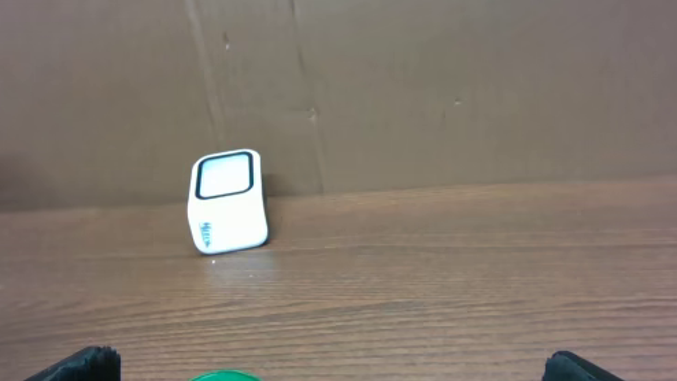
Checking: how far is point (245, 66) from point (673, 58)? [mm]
520 millimeters.

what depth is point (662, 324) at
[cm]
33.7 centimeters.

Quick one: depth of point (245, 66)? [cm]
61.1 centimeters.

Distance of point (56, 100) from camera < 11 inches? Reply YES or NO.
NO.

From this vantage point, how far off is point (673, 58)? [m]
0.519 meters.

